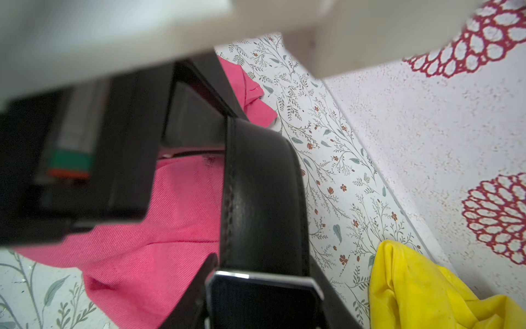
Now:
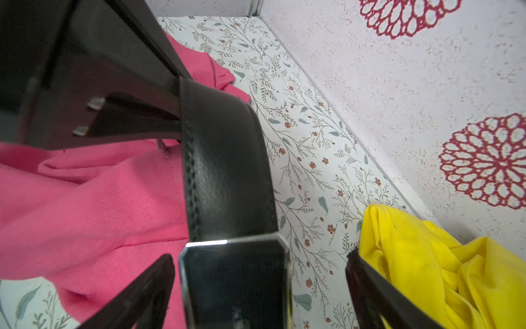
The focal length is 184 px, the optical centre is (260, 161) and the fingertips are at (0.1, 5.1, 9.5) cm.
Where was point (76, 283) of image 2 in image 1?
[103, 274]
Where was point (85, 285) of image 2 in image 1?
[111, 277]
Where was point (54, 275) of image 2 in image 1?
[87, 265]
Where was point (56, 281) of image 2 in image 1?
[86, 271]
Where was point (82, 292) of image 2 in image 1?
[107, 283]
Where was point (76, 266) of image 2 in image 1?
[110, 258]
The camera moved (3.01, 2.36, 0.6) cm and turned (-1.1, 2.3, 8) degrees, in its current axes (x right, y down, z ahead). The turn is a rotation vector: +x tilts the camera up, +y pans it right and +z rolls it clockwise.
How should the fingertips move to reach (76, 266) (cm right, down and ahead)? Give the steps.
Match in image 1: (110, 258)
Lens distortion: small
Without the rotation = (110, 258) rotated by (1.1, -2.3, -8) degrees = (114, 277)
Disparity in x = 114 − 76 = 38 px
Pixels from centre = 114 − 260 = -146 px
Depth = (focal length × move right − pixels from centre × move ahead) ÷ disparity = (184 × 3.01 − (-146) × 0.6) ÷ 38 = (553.84 − (-87.6)) ÷ 38 = 641.44 ÷ 38 = 16.9 cm
Right of the camera ≈ -17.0 cm
Down from the camera ≈ 9.0 cm
From the fingertips = (right, down, depth) − fingertips = (-17.0, 9.0, 16.9) − (0.1, 5.1, 9.5) = (-17.1, 3.9, 7.4) cm
Between the fingers? no
